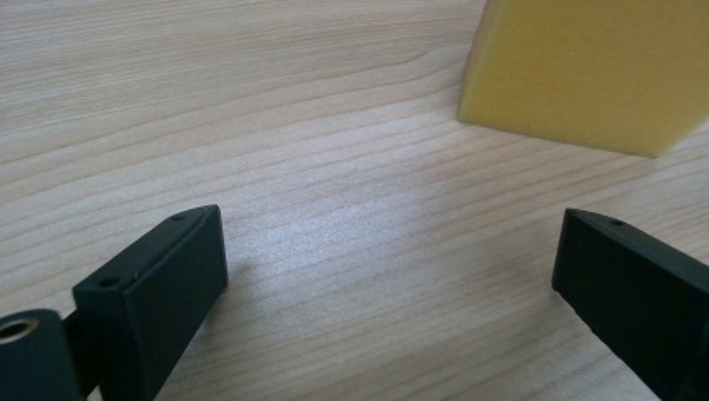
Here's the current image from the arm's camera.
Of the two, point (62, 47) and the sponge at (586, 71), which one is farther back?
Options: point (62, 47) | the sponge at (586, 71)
point (62, 47)
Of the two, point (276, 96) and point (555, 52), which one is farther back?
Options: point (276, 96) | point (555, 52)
point (276, 96)
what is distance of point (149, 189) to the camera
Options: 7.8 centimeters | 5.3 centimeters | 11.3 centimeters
11.3 centimeters
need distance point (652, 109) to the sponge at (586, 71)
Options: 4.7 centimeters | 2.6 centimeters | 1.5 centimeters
2.6 centimeters
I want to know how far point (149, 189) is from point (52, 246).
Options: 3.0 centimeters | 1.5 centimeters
3.0 centimeters
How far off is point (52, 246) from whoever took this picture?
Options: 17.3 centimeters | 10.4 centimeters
10.4 centimeters
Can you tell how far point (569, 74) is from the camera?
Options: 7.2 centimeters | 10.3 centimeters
10.3 centimeters
